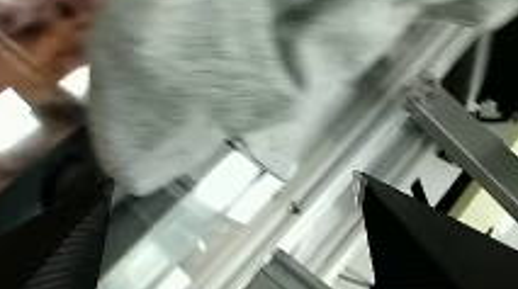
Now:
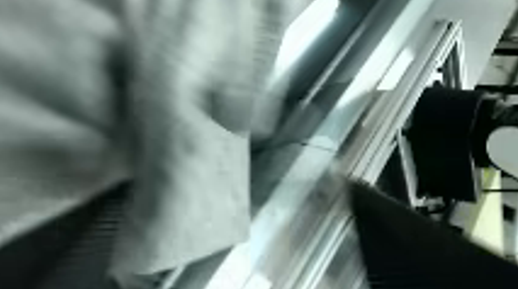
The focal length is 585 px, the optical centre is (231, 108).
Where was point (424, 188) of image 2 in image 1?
[487, 93]
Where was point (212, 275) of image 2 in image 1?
[207, 174]
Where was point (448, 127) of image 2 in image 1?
out of view
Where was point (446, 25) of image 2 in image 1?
out of view
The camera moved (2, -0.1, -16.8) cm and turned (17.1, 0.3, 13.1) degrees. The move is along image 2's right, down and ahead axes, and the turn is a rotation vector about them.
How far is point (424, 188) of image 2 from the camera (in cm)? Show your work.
Match in image 1: (487, 93)
Lens distortion: small
Corrected for the turn = (487, 93) rotated by (-17.1, -0.3, -13.1) degrees = (499, 210)
Disparity in x = 499 - 424 = 75 px
Pixels from centre = 499 - 231 = 268 px
Depth = (focal length * move right - pixels from centre * move ahead) / disparity = (585 * 2 - 268 * (-16.8)) / 75 = (1170 - (-4502.4)) / 75 = 5672.4 / 75 = 75.6 cm
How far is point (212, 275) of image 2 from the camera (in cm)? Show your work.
Match in image 1: (207, 174)
Lens distortion: small
Corrected for the turn = (207, 174) rotated by (-17.1, -0.3, -13.1) degrees = (240, 366)
Disparity in y = 366 - 275 = 91 px
Pixels from centre = 366 - 108 = 258 px
Depth = (focal length * move down - pixels from centre * move ahead) / disparity = (585 * (-0.1) - 258 * (-16.8)) / 91 = (-58.5 - (-4334.4)) / 91 = 4275.9 / 91 = 47.0 cm
